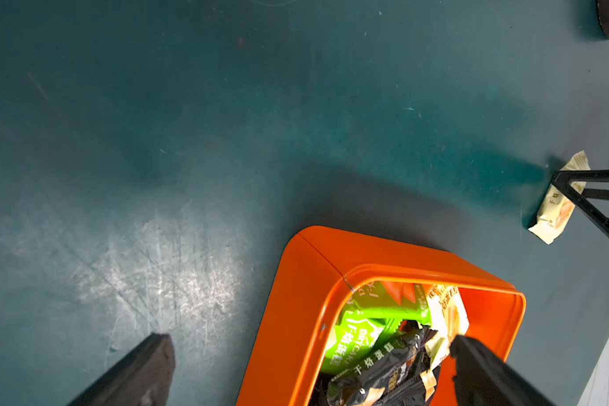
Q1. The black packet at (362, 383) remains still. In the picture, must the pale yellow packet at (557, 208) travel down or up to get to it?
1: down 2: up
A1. 1: down

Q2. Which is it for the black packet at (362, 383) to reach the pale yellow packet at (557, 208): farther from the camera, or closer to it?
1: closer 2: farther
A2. 2: farther

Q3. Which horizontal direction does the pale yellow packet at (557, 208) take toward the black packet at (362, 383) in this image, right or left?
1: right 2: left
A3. 2: left

